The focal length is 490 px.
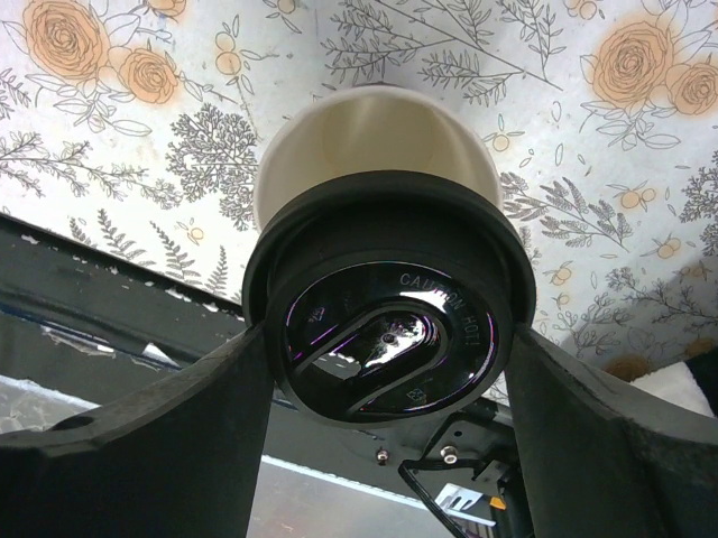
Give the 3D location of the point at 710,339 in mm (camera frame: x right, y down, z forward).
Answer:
(254, 51, 329)

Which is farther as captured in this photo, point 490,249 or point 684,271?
point 684,271

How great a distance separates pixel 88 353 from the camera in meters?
0.35

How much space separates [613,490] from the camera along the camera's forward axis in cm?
7.3

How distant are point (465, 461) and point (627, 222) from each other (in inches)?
8.73

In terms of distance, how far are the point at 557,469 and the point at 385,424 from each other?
64 mm

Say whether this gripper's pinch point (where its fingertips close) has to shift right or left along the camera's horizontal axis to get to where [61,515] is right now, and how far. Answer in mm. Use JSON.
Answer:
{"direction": "left", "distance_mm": 45}

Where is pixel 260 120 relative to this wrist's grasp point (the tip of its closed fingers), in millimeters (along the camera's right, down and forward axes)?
(-63, -101, 120)

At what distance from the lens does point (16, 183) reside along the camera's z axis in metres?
0.29

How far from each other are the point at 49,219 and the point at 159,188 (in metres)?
0.07

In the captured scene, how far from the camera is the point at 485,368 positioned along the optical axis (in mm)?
141

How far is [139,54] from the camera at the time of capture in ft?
0.84

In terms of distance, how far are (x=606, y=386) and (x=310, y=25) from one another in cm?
22.3

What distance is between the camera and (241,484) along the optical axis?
0.383ft

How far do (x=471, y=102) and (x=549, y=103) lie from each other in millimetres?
42

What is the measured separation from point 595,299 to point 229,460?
11.10 inches

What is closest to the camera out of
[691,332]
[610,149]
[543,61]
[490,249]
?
[490,249]

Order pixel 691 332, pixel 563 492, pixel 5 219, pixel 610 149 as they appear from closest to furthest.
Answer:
pixel 563 492 → pixel 610 149 → pixel 5 219 → pixel 691 332

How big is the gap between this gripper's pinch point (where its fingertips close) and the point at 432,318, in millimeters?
23

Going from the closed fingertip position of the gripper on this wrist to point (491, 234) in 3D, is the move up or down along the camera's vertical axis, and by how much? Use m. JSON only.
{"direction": "up", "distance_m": 0.029}

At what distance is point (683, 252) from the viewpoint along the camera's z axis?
297mm

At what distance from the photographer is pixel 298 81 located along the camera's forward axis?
258 millimetres

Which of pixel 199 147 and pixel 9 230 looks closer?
pixel 199 147

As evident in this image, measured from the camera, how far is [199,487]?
9.2 centimetres

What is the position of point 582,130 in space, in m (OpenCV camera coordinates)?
(0.126, -0.078, 0.263)

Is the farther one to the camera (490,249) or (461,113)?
(461,113)

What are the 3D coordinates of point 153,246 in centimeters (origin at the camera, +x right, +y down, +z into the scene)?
(-12.7, -1.4, 30.9)
